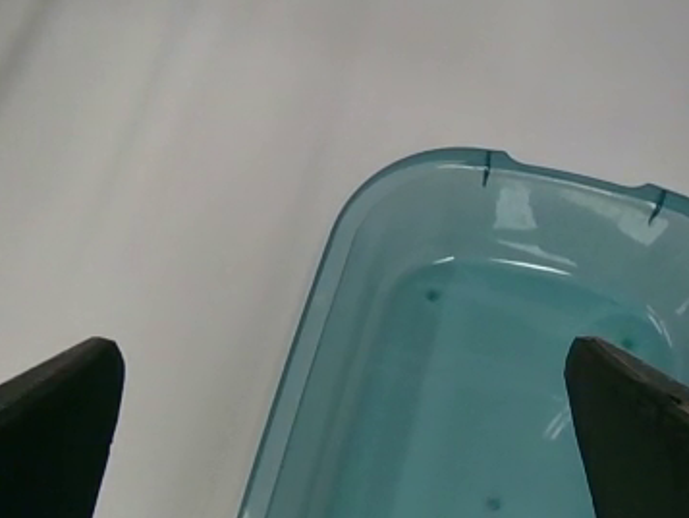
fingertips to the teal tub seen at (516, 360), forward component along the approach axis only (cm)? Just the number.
17.1

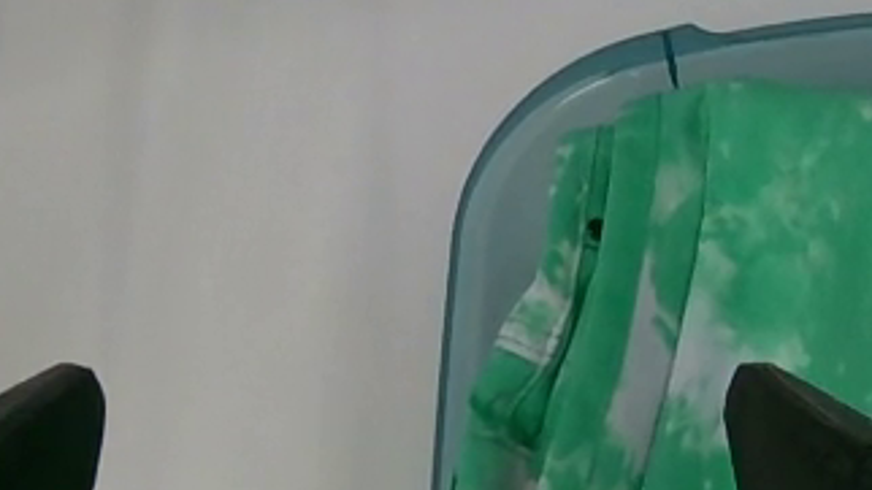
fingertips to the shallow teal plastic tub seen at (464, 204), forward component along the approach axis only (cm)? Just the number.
16.9

